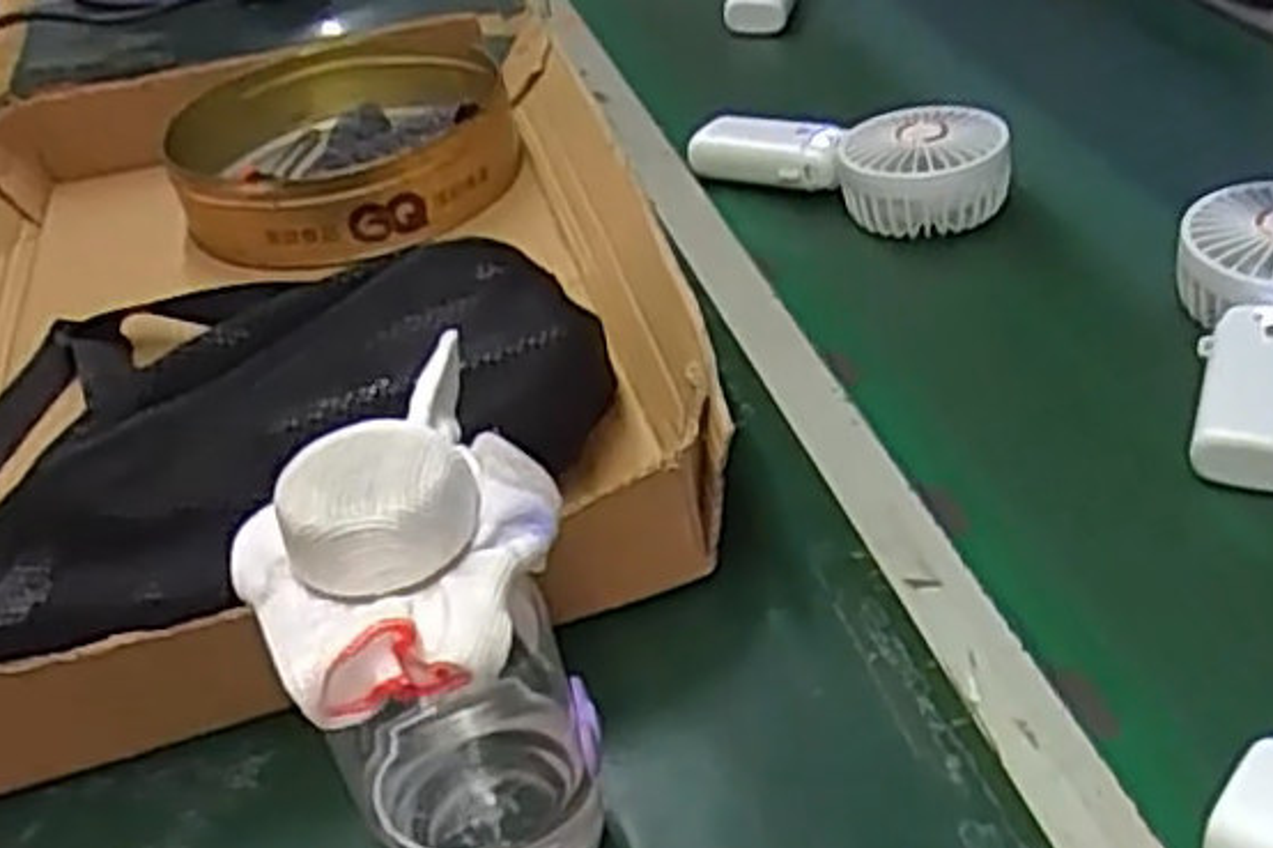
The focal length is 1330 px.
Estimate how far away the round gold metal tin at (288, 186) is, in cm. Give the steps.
Edges: (179, 201), (512, 104)
True size ≈ 19.5 cm
Apparent size = √((512 − 179)² + (201 − 104)²) = 347 px
Distance from the camera = focal length × true size / apparent size = 1330 × 19.5 / 347 = 74.7 cm
